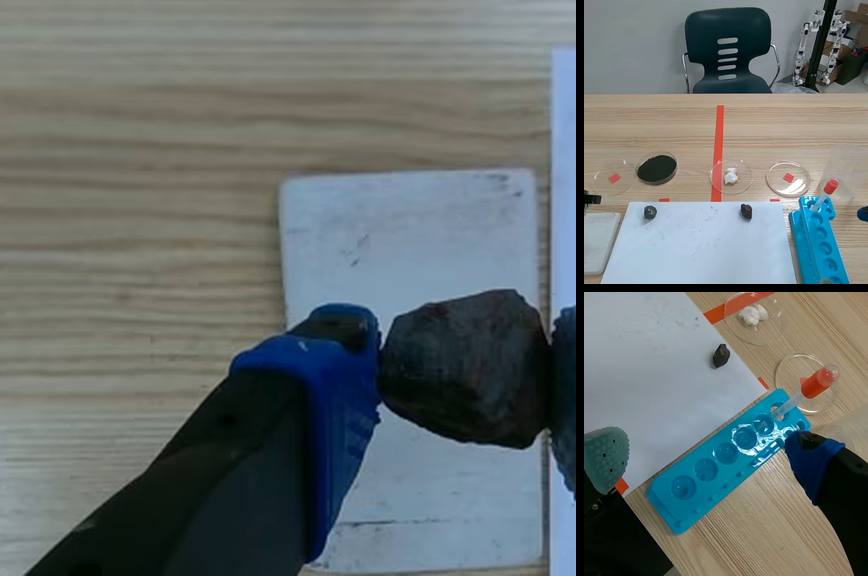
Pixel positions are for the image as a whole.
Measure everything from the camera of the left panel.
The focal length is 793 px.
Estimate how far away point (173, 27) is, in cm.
19.6
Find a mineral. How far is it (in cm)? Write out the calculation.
Location: (468, 364)
Edges: (380, 368), (550, 368)
Span in pixels = 550 − 380 = 170 px
Physical span ≈ 3.0 cm
Distance from the camera = focal length × physical span ÷ span in pixels = 793 × 3.0 ÷ 170 = 14.0 cm
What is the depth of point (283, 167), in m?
0.20
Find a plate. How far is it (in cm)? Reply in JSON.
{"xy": [405, 241], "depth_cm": 19.2}
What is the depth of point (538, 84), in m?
0.20
